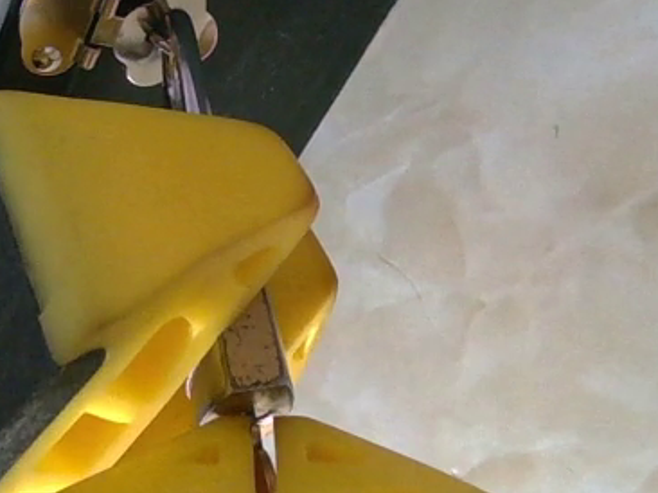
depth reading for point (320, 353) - 18.1 cm
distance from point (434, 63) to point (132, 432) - 10.6 cm
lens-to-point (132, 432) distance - 8.2 cm
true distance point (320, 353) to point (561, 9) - 9.7 cm
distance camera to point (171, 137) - 8.3 cm
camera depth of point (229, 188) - 8.4 cm
